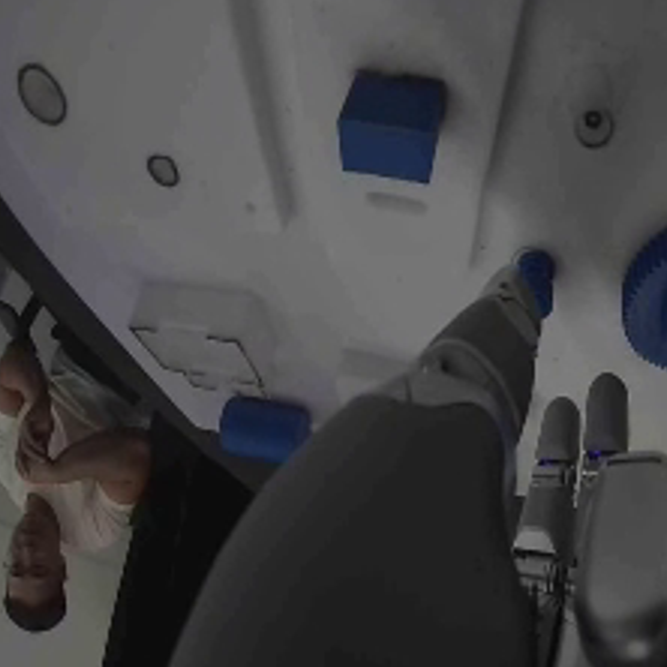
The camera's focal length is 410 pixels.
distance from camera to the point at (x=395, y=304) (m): 0.177
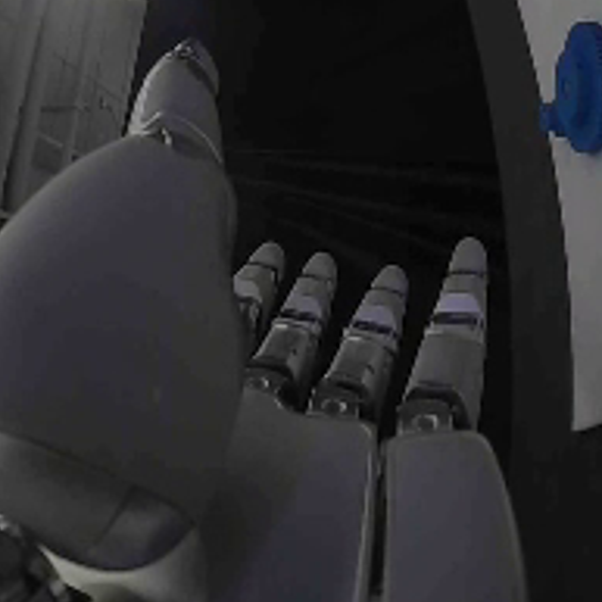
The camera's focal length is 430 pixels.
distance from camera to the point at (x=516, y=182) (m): 0.364
